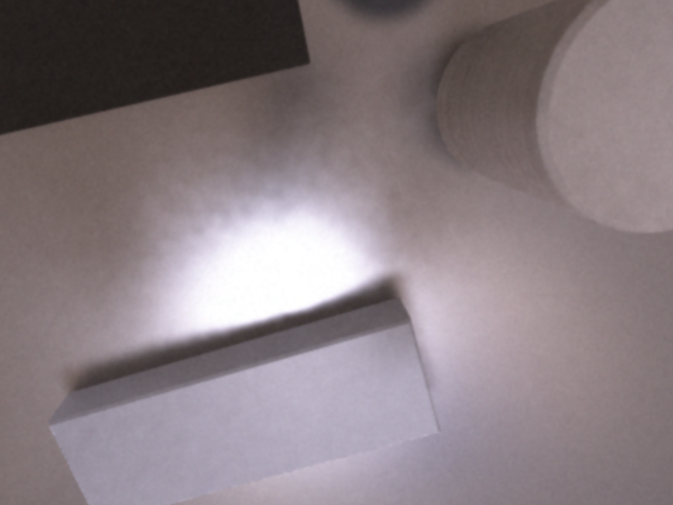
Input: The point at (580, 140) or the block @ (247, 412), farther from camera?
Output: block @ (247, 412)
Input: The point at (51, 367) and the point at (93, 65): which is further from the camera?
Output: point at (51, 367)
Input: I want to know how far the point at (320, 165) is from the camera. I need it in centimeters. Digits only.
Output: 16.6
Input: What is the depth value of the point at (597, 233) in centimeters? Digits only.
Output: 17.7
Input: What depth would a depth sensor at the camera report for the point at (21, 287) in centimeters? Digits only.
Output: 16.8
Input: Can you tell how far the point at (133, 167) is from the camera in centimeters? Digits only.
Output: 16.2
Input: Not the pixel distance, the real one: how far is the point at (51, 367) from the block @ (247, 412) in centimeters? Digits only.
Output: 6.6
